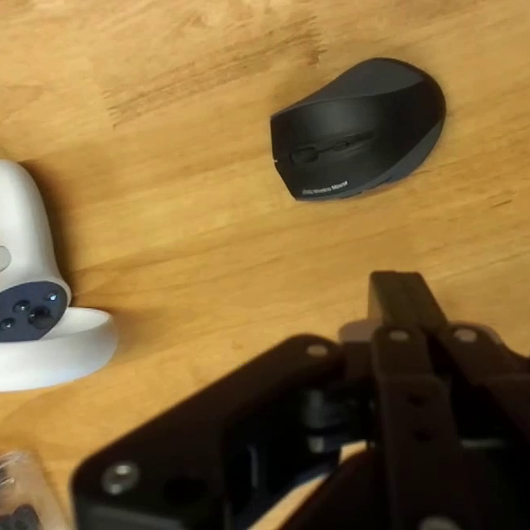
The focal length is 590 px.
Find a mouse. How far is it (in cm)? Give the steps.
Location: (360, 127)
Edge pixels: (283, 180), (438, 85)
Size in the image = sqrt((438 - 283)**2 + (180 - 85)**2) = 182 px
Real size ~ 10.2 cm
Distance from the camera = focal length * real size / size in the image = 590 * 10.2 / 182 = 33.1 cm
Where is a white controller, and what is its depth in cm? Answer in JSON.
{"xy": [22, 211], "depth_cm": 34.7}
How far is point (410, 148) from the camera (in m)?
0.325
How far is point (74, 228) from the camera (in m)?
0.379
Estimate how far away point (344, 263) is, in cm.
37.9
